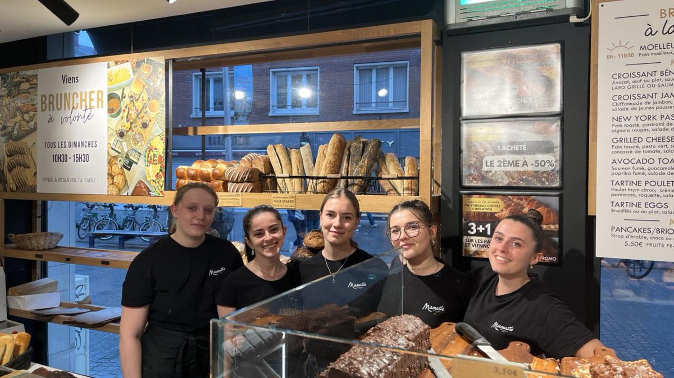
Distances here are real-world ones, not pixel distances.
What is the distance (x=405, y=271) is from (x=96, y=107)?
2.30 metres

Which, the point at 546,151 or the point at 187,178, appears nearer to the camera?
the point at 546,151

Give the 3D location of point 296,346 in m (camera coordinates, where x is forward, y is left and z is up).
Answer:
(0.81, 0.07, -0.26)

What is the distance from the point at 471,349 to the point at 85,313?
2.89 meters

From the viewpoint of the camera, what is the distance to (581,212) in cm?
215

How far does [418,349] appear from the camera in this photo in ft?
3.60

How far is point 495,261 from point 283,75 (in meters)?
1.79

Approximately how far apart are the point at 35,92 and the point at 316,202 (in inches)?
87.1

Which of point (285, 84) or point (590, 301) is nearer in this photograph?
point (590, 301)

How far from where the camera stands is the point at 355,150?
2.47 m

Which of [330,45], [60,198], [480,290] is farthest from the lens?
[60,198]

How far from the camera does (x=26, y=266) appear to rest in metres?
3.83

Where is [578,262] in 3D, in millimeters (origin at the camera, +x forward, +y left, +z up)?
(2158, -1069, -327)

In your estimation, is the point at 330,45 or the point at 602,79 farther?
the point at 330,45

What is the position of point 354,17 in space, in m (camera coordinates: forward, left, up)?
(2.72, -0.10, 0.96)

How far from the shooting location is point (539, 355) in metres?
1.43

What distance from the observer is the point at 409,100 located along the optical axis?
257 cm

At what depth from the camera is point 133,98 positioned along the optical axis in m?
2.90

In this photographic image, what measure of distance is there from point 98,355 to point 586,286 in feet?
11.3

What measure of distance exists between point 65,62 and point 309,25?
63.3 inches

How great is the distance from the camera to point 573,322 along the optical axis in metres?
1.42

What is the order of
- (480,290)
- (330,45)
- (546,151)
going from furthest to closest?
(330,45) > (546,151) > (480,290)

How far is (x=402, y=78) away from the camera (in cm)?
261
